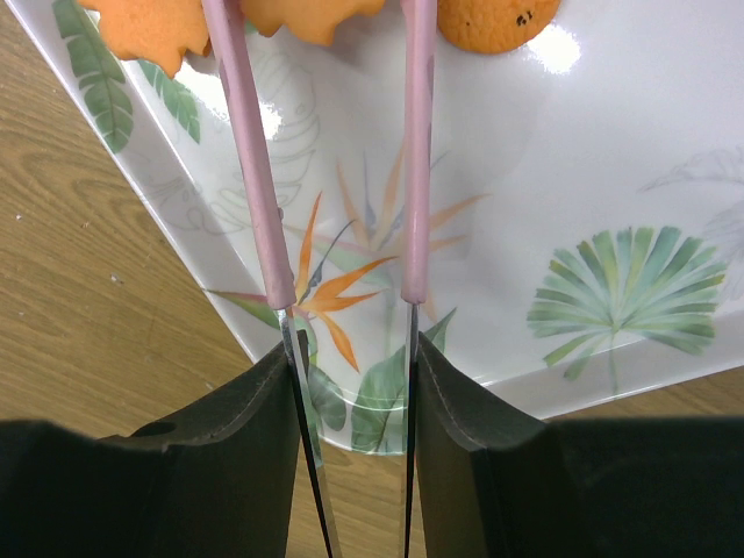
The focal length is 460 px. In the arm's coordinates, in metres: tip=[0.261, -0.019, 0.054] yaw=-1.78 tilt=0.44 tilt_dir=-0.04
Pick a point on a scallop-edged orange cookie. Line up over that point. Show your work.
Scallop-edged orange cookie: pixel (156, 31)
Where the gripper would land: (367, 291)
Offset right in the image ≈ -0.058 m
Offset up in the image ≈ 0.092 m
Image right, in the arm's axes = (cos(yaw), sin(yaw)) = (cos(-1.78), sin(-1.78)) = (-0.208, -0.978)
Image up, in the arm's axes = (-sin(yaw), cos(yaw)) = (0.978, -0.208)
Move = offset right · image right + offset up · image up = -0.058 · (-0.208, -0.978) + 0.092 · (0.978, -0.208) = (0.102, 0.038) m
Target = tip + move = (0.261, -0.019) + (0.102, 0.038) = (0.363, 0.019) m
Distance to move = √(0.102² + 0.038²) = 0.109 m
Lined up to begin with (within 0.02 m)? 0.109 ≥ 0.02, so no
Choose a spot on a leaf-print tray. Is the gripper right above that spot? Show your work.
Leaf-print tray: pixel (587, 173)
Where the gripper would land: (367, 291)
Offset right in the image ≈ 0.077 m
Offset up in the image ≈ 0.048 m
Image right, in the arm's axes = (cos(yaw), sin(yaw)) = (cos(-1.78), sin(-1.78)) = (-0.208, -0.978)
Image up, in the arm's axes = (-sin(yaw), cos(yaw)) = (0.978, -0.208)
Move = offset right · image right + offset up · image up = 0.077 · (-0.208, -0.978) + 0.048 · (0.978, -0.208) = (0.031, -0.085) m
Target = tip + move = (0.261, -0.019) + (0.031, -0.085) = (0.292, -0.104) m
Distance to move = √(0.031² + (-0.085)²) = 0.090 m
Lined up (within 0.02 m)? 0.090 ≥ 0.02, so no
